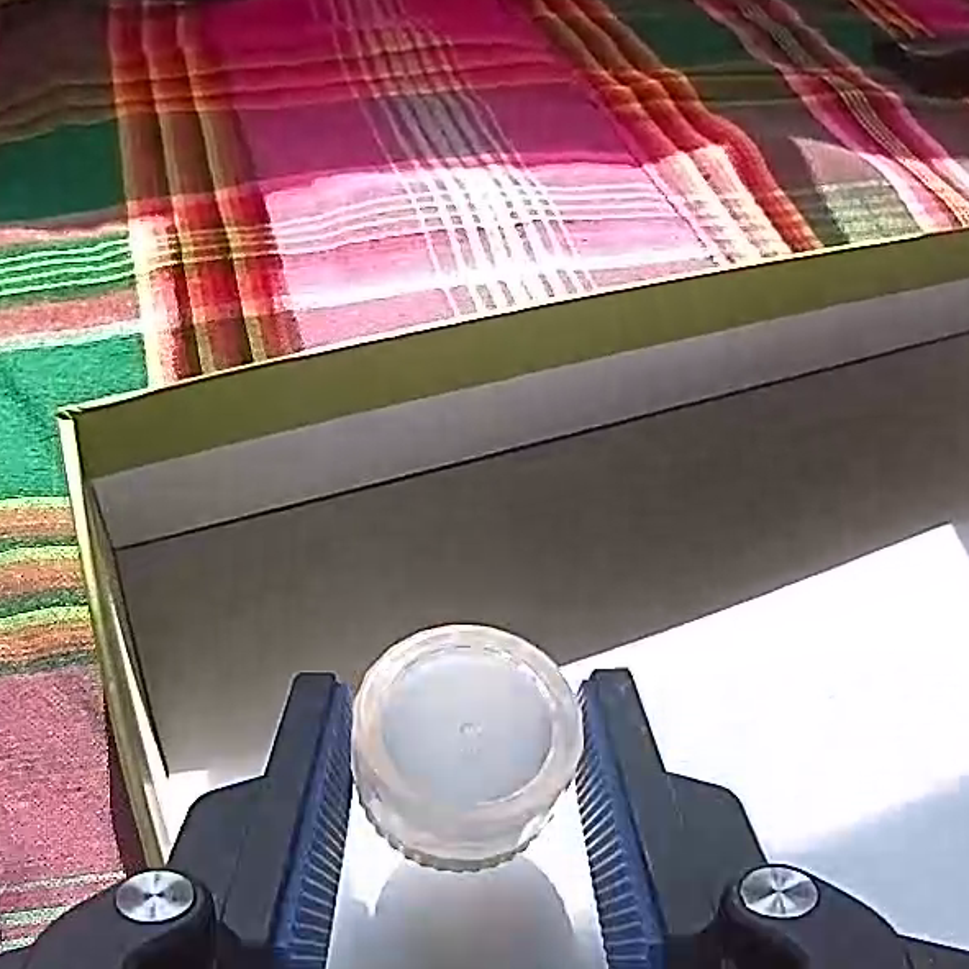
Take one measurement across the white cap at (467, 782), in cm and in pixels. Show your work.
True span: about 2.9 cm
Opposite edges: (467, 625), (467, 869)
Apparent span = 869 - 625 = 244 px
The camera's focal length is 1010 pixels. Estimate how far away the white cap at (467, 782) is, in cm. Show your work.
Depth = focal length * true span / apparent span = 1010 * 2.9 / 244 = 12.0 cm
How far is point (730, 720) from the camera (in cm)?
15.0
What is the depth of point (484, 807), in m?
0.108
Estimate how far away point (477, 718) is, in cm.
11.3
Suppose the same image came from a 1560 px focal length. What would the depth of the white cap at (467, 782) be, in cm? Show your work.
Depth = focal length * true span / apparent span = 1560 * 2.9 / 244 = 18.5 cm
